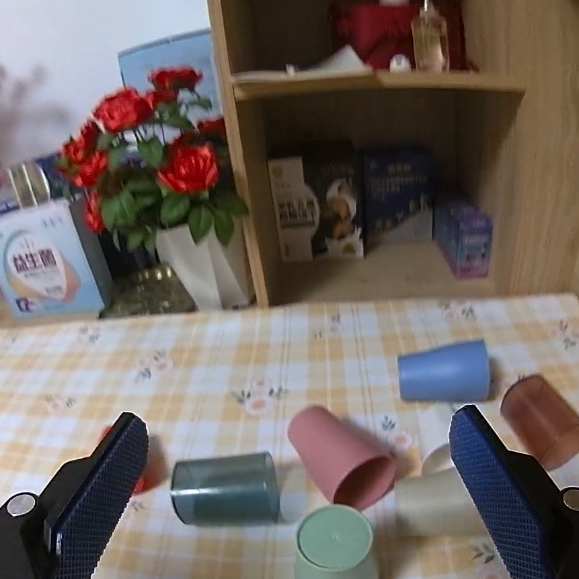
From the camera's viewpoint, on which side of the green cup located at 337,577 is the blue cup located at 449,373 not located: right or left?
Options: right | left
left
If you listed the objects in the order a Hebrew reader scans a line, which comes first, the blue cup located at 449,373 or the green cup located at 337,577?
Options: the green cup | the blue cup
the blue cup
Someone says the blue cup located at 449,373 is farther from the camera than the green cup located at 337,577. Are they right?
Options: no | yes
yes
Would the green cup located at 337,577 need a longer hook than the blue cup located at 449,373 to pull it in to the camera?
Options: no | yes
no
